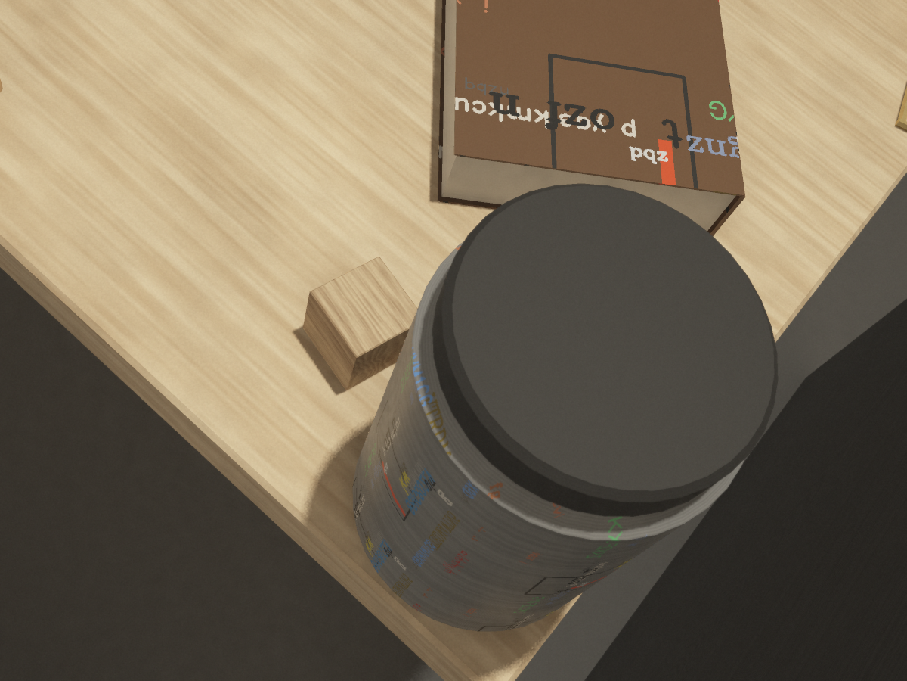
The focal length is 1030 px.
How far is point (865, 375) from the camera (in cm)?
115.0
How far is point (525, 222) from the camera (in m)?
0.24
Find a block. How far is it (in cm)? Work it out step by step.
Location: (360, 321)
Edges: (318, 350), (405, 290)
Size in pixels = √((405 - 318)² + (350 - 290)²) = 106 px
True size ≈ 3.9 cm
Distance = focal length · true size / size in pixels = 1030 · 3.9 / 106 = 37.9 cm
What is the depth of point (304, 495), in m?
0.35
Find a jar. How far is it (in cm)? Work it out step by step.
Location: (560, 405)
Edges: (424, 290), (673, 530)
Size in pixels = √((673 - 424)² + (530 - 290)²) = 346 px
True size ≈ 8.2 cm
Distance = focal length · true size / size in pixels = 1030 · 8.2 / 346 = 24.4 cm
